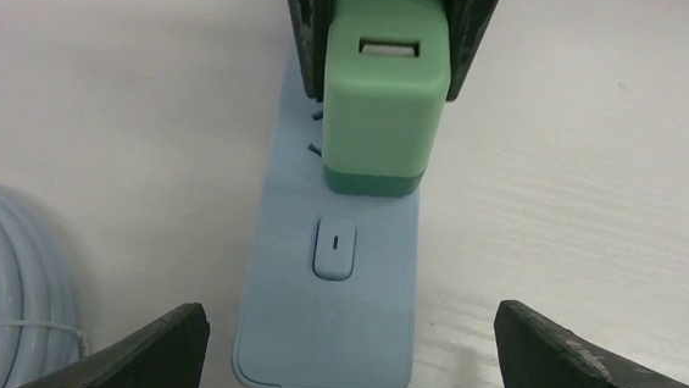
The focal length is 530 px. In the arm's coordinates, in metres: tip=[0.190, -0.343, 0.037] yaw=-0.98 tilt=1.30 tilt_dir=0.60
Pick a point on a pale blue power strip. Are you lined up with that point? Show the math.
Pale blue power strip: pixel (326, 321)
Where the gripper would land if lowered vertically: (351, 313)
Gap right in the image ~ -0.006 m
Gap up in the image ~ -0.007 m
Image right, in the arm's axes = (cos(yaw), sin(yaw)) = (cos(-0.98), sin(-0.98)) = (0.557, -0.830)
Image up, in the arm's axes = (-sin(yaw), cos(yaw)) = (0.830, 0.557)
Move = gap right * image right + gap up * image up = -0.006 * (0.557, -0.830) + (-0.007) * (0.830, 0.557) = (-0.009, 0.001) m
New position = tip + move = (0.190, -0.343) + (-0.009, 0.001) = (0.181, -0.342) m
Length of the move = sqrt((-0.009)**2 + 0.001**2) = 0.009 m
Lined up (within 0.02 m)? 0.009 < 0.02, so yes
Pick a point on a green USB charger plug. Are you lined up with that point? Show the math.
Green USB charger plug: pixel (387, 56)
Where the gripper would land if lowered vertically: (351, 313)
Gap right in the image ~ 0.012 m
Gap up in the image ~ 0.035 m
Image right, in the arm's axes = (cos(yaw), sin(yaw)) = (cos(-0.98), sin(-0.98)) = (0.557, -0.830)
Image up, in the arm's axes = (-sin(yaw), cos(yaw)) = (0.830, 0.557)
Move = gap right * image right + gap up * image up = 0.012 * (0.557, -0.830) + 0.035 * (0.830, 0.557) = (0.036, 0.010) m
New position = tip + move = (0.190, -0.343) + (0.036, 0.010) = (0.226, -0.333) m
Length of the move = sqrt(0.036**2 + 0.010**2) = 0.037 m
Lined up (within 0.02 m)? 0.037 >= 0.02, so no
